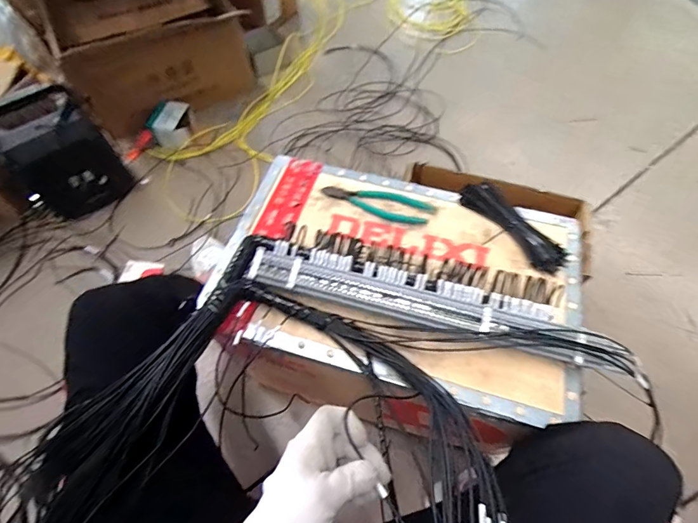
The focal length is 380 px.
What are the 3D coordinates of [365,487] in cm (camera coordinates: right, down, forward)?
(1.3, 18.7, 31.4)

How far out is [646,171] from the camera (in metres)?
1.233

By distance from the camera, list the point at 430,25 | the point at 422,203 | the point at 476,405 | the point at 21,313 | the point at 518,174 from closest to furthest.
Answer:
1. the point at 476,405
2. the point at 422,203
3. the point at 21,313
4. the point at 518,174
5. the point at 430,25

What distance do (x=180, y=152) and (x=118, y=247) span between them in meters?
0.344

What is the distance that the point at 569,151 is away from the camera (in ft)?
4.239

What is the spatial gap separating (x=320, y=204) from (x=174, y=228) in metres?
0.667

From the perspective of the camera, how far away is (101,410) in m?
0.427

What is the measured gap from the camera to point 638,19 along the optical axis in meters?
1.711

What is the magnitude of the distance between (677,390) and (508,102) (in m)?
1.051

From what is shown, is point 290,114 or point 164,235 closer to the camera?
point 164,235

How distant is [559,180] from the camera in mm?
1206

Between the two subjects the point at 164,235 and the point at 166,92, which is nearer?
the point at 164,235

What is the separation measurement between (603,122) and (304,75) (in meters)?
1.129

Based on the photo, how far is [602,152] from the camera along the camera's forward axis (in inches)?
51.08

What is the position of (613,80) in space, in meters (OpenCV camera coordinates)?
(1.029, -0.701, 1.480)

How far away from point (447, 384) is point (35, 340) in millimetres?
980

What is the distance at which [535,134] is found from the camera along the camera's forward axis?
4.375 feet

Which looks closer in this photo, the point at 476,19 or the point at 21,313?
the point at 21,313

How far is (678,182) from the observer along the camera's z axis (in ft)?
4.007

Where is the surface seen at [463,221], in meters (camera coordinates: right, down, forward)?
(0.178, -0.063, 0.593)

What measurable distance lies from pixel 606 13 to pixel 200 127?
1.850 m

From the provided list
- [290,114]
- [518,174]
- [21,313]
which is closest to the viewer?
[21,313]

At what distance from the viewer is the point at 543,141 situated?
1.316 m
